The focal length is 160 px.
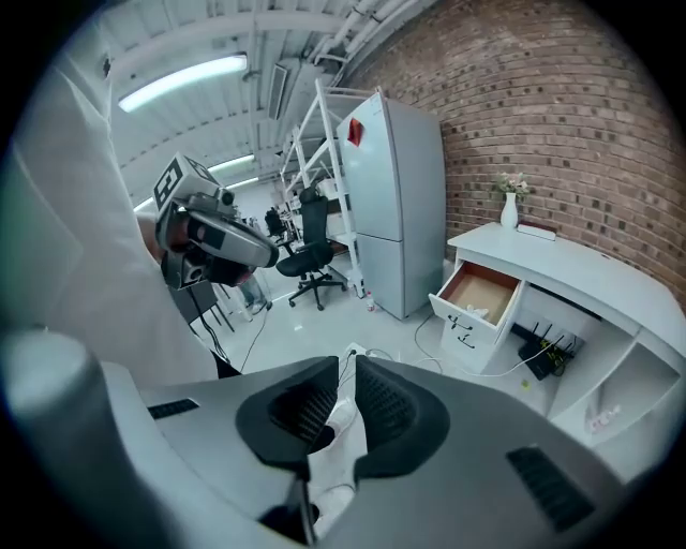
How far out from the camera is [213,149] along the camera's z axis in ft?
8.96

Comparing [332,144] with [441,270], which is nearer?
[332,144]

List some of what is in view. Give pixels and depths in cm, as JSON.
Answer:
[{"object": "drawer", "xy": [478, 292], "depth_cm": 68.2}]

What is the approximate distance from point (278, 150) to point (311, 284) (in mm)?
4943

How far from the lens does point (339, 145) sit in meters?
1.10

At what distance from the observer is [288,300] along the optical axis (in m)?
1.81

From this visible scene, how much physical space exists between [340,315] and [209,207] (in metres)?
1.48

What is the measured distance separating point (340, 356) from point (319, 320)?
0.49 meters

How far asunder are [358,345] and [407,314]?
0.50m

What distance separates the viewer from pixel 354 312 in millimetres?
1551

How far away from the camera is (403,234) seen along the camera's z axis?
0.99 m

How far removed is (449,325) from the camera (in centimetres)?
90.0

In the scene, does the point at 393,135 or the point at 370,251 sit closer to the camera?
the point at 393,135

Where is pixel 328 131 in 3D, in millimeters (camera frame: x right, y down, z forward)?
(-129, -1146, 1076)

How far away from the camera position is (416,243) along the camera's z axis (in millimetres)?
1077

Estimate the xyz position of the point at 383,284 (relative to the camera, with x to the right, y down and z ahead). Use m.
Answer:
(0.324, 0.099, 1.344)

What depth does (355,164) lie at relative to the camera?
1046mm

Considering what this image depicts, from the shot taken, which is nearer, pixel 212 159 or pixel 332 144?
pixel 332 144
